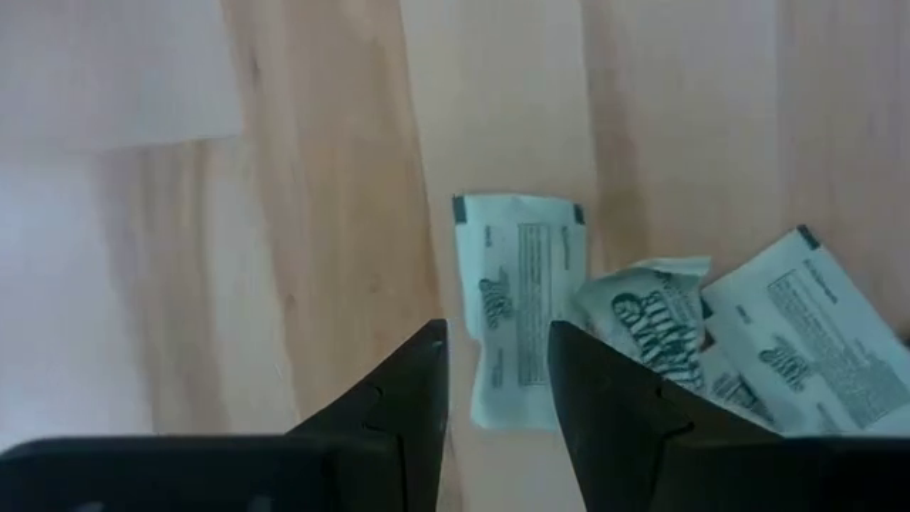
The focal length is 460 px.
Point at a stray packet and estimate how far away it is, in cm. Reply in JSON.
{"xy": [519, 232], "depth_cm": 11.6}
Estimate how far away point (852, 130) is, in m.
0.112
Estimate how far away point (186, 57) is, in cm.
11.4
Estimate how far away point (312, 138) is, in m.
0.116
